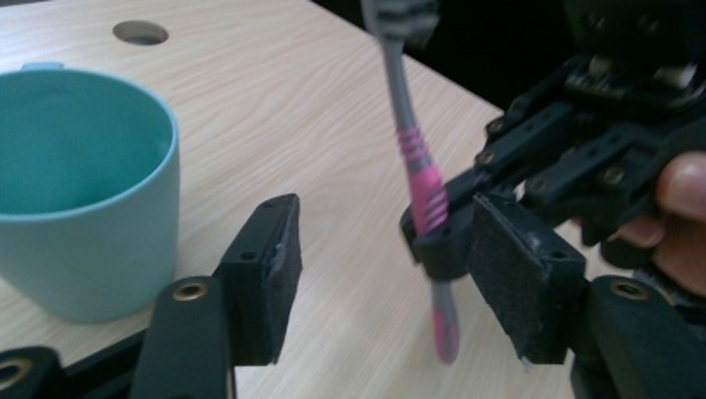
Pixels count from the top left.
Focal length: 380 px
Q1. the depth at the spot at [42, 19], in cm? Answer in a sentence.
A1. The range from the camera to the spot at [42, 19] is 34.7 centimetres.

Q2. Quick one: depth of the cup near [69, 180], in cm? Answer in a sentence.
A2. Relative to the camera, the cup near [69, 180] sits at a depth of 19.9 centimetres.

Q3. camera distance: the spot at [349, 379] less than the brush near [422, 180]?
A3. Nope

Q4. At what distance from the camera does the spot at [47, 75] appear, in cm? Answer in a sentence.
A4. From the lens, the spot at [47, 75] is about 16.4 centimetres away.

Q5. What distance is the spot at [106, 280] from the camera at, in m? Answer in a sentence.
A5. The spot at [106, 280] is at a depth of 0.163 metres.

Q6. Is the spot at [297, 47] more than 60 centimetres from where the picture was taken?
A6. Nope

